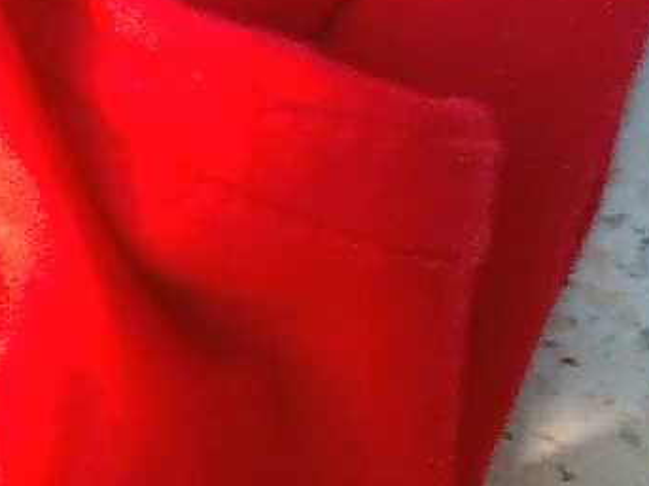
| depth reading for the surface at column 587, row 114 (inches) | 3.0 |
| the surface at column 2, row 265 camera distance (inches) | 3.4 |
| the surface at column 487, row 256 camera range (inches) | 3.2 |
| the surface at column 118, row 99 range from camera (inches) | 3.1 |
| the surface at column 254, row 443 to the surface at column 216, row 125 straight line (inches) | 1.4 |
| estimated depth of the surface at column 216, row 125 (inches) | 3.0 |
| the surface at column 182, row 23 camera depth (inches) | 3.0 |
